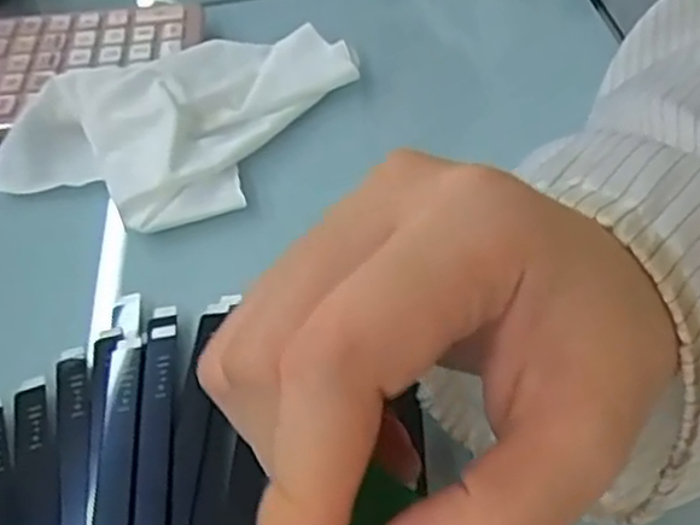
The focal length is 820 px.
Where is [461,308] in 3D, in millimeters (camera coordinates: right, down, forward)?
(20, 8, 144)

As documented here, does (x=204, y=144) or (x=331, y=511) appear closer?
(x=331, y=511)

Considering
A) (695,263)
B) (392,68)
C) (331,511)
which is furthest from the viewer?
(392,68)

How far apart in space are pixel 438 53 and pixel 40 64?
512mm

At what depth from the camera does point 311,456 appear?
0.449 feet

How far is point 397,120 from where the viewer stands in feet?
2.994

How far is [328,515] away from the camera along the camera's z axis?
137 millimetres

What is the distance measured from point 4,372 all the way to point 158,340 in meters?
0.135

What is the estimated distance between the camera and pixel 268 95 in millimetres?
398

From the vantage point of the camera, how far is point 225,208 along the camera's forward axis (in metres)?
0.359

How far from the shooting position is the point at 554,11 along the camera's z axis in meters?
0.894

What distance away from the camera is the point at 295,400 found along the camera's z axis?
138 millimetres

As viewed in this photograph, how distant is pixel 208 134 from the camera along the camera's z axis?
0.390 metres

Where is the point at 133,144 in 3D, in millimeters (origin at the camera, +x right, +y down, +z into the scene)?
(-96, -53, 378)

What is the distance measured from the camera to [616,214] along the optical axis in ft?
0.595

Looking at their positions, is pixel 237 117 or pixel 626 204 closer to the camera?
pixel 626 204

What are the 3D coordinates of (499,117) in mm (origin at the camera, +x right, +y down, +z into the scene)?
(178, -171, 966)

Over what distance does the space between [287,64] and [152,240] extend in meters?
0.118

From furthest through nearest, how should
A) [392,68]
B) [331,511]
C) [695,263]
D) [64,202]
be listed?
[392,68], [64,202], [695,263], [331,511]

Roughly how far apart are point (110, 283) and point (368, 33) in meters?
0.529

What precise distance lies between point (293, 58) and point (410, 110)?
1.686 feet

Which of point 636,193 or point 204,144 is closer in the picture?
point 636,193

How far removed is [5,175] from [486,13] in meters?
0.595
